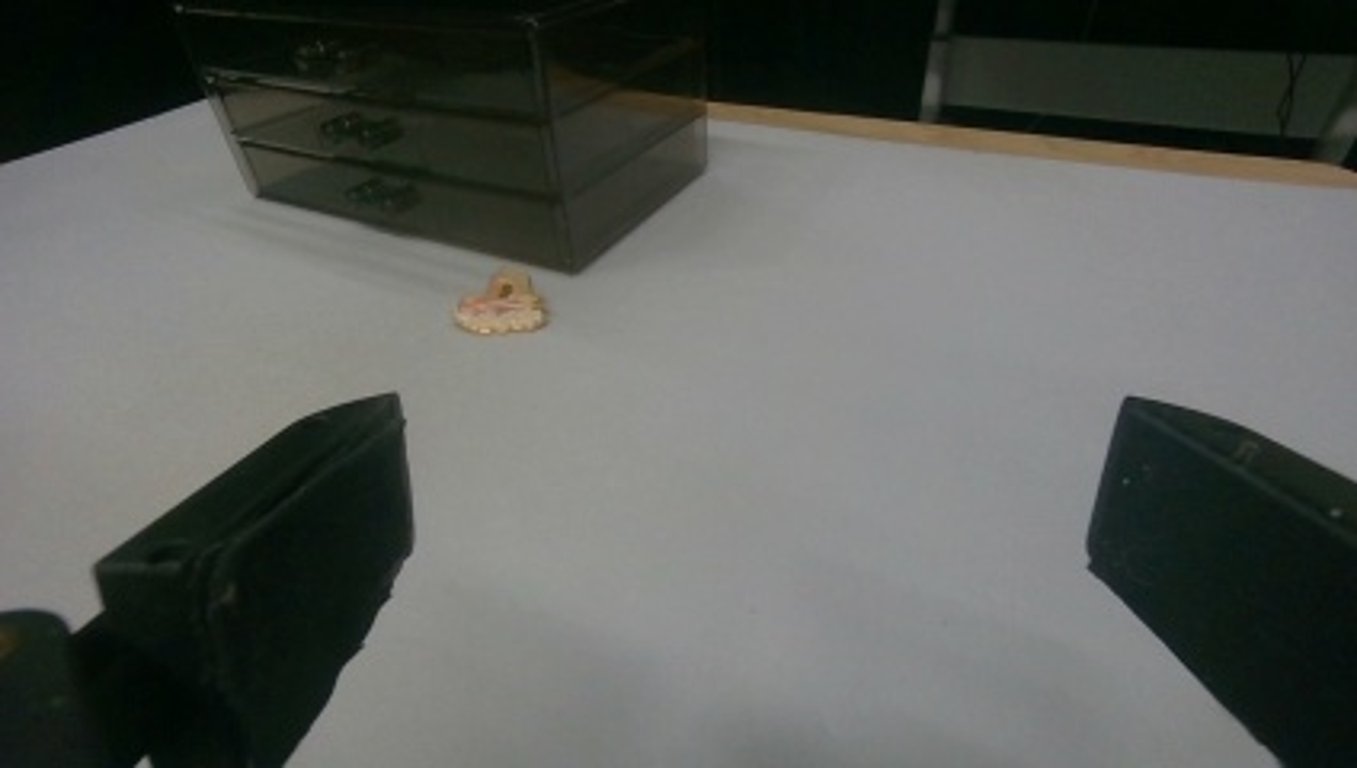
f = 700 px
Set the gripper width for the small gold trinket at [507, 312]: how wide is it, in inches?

Around 1.4 inches.

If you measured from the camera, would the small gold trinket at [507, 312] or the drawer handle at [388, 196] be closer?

The small gold trinket.

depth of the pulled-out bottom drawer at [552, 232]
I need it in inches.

Around 11.9 inches.

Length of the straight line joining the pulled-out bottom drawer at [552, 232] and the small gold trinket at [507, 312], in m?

Around 0.045 meters.

